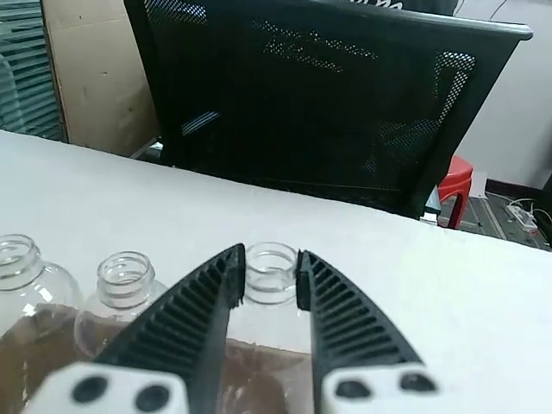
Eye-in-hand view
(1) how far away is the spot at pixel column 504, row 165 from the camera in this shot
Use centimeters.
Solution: Close to 196.7cm.
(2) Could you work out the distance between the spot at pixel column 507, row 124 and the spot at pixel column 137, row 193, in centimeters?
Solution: Close to 195.0cm.
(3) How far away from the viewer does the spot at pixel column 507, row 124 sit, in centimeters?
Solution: 185.9cm.
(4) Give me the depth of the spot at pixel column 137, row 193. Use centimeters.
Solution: Close to 37.3cm.
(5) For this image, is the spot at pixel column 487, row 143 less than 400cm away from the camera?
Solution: Yes.
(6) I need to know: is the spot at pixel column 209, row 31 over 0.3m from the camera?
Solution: Yes.
